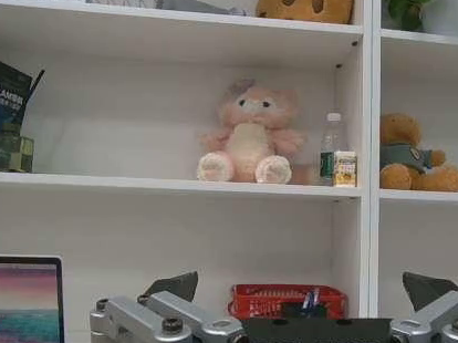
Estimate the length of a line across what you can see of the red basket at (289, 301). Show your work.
Physical size ≈ 24.3 cm
Opposite edges: (231, 301), (345, 301)
Size in pixels = 345 - 231 = 114 px
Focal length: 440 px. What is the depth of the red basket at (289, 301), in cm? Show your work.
Depth = focal length × physical size / size in pixels = 440 × 24.3 / 114 = 93.8 cm
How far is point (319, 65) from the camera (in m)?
1.099
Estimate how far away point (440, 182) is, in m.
0.956
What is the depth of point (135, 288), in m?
1.039
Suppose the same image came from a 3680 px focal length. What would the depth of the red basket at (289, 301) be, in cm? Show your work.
Depth = focal length × physical size / size in pixels = 3680 × 24.3 / 114 = 784.4 cm
